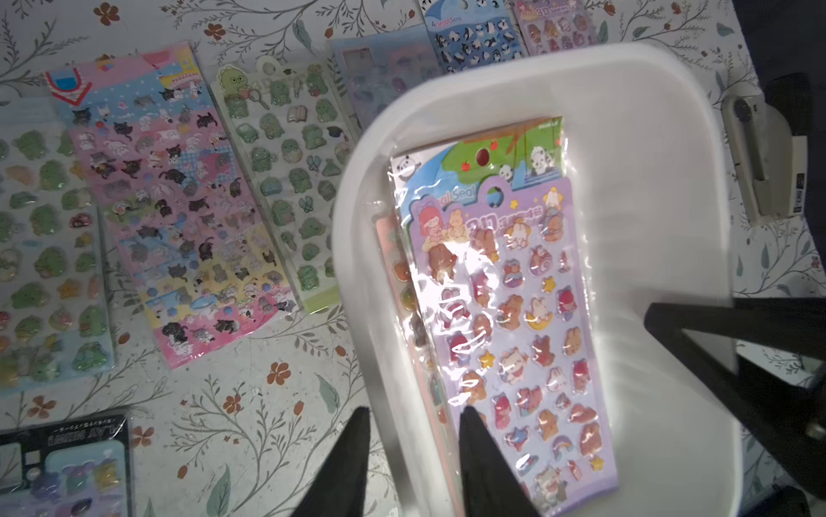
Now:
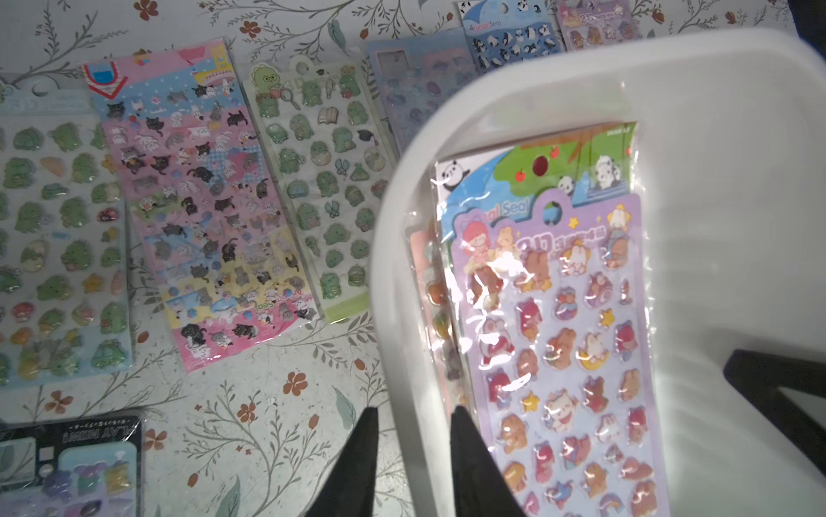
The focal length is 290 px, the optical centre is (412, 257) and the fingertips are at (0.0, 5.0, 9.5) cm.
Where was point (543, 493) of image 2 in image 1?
[502, 438]
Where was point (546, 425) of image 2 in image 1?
[501, 379]
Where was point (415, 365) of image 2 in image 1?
[384, 337]
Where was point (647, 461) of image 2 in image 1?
[591, 406]
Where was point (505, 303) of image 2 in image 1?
[459, 276]
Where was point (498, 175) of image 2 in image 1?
[446, 167]
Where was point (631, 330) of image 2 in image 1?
[571, 294]
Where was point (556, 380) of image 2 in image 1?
[508, 340]
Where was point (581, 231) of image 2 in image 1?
[521, 211]
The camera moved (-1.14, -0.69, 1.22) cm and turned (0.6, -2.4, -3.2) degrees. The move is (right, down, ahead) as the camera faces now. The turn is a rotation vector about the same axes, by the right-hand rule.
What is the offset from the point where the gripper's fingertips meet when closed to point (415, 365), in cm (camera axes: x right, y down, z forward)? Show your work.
Same point in image 1: (384, 337)
Lens distortion: small, but non-square pixels can throw off triangulation
Estimated depth ≈ 10.7 cm
Right of the camera ≈ 0.1 cm
Down from the camera ≈ 3.7 cm
Offset = (right, down, depth) − fingertips = (0.1, 3.7, 10.7) − (0.0, 5.0, 9.5) = (0.1, -1.3, 1.2) cm
Is that point where the fingertips would close? no
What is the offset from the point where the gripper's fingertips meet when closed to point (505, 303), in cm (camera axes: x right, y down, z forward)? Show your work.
Same point in image 1: (459, 276)
Lens distortion: small
With the camera's turn undone = (459, 276) rotated by (-0.6, 2.4, 3.2) degrees = (470, 282)
Disparity in x = 470 − 505 = -35 px
Pixels from centre = 470 − 412 = 58 px
Depth = (focal length × move right − pixels from centre × move ahead) / disparity = (290 × (-1.14) − 58 × 1.22) / (-35) = (-330.6 − 70.76) / (-35) = -401.36 / (-35) = 11.5 cm
Right of the camera = (x − centre x) × depth / focal length = (505 − 412) × 11.5 / 290 = 3.7 cm
Down from the camera = (y − centre y) × depth / focal length = (303 − 257) × 11.5 / 290 = 1.8 cm
Offset = (right, down, depth) − fingertips = (3.7, 1.8, 11.5) − (0.0, 5.0, 9.5) = (3.7, -3.2, 2.0) cm
Is that point where the fingertips would close? no
